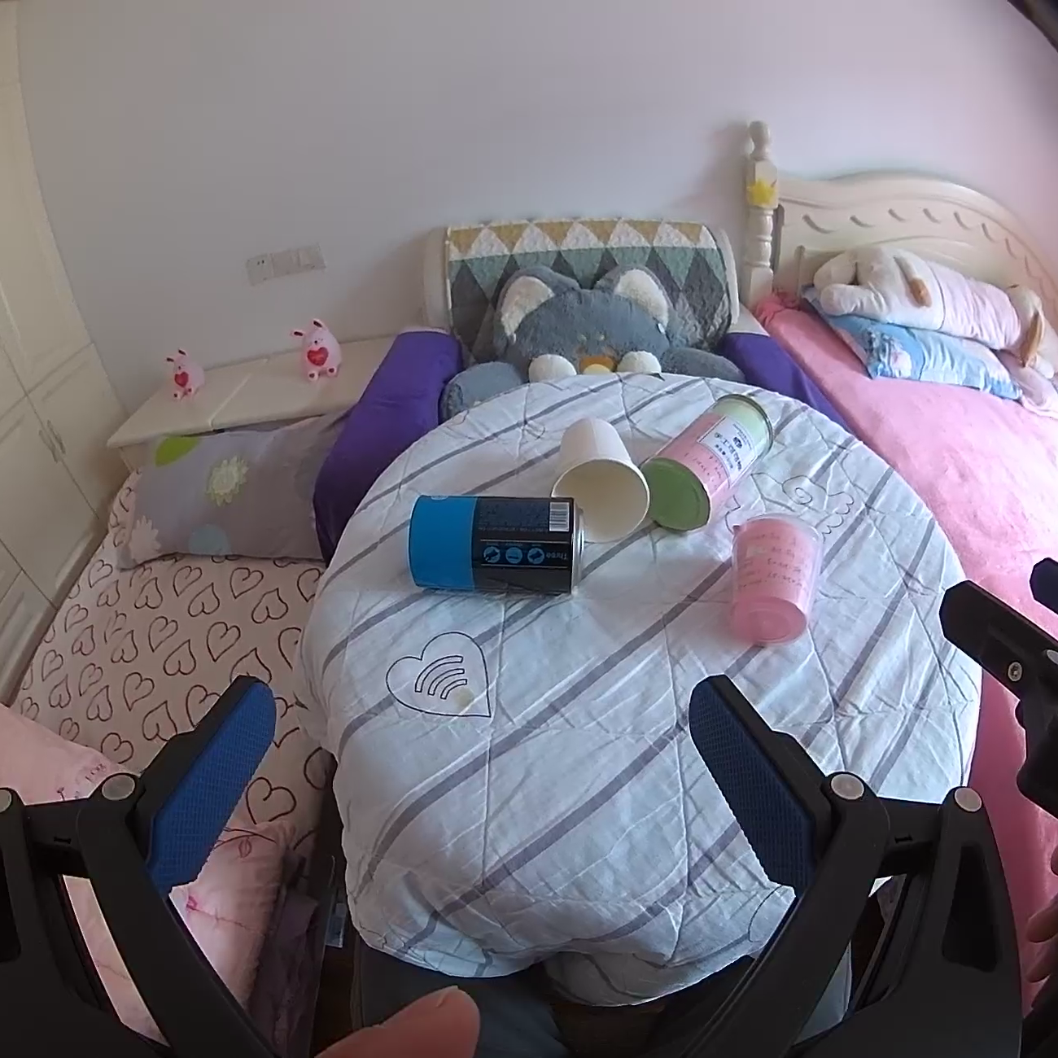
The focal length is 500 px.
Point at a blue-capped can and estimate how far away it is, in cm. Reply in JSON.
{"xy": [465, 541], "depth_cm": 32.5}
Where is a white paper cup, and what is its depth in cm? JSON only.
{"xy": [601, 475], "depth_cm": 35.1}
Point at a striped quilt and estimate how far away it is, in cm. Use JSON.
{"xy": [541, 813], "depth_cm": 24.1}
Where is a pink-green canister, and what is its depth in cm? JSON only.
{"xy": [704, 465], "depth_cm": 34.1}
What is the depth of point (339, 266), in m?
1.25
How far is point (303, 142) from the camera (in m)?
0.99
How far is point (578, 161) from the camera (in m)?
0.99
